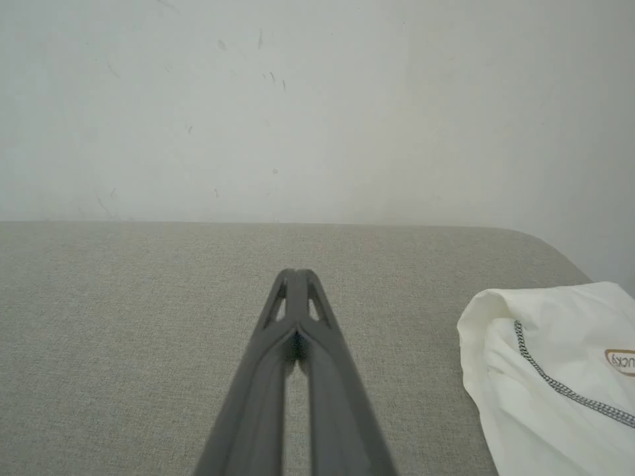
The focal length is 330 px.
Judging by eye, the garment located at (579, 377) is 243 mm from the camera.
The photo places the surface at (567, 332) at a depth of 245 mm.
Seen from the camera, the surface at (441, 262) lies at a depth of 427 mm.
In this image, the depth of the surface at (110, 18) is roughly 506 mm.
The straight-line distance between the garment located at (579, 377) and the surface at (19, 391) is 440 mm.
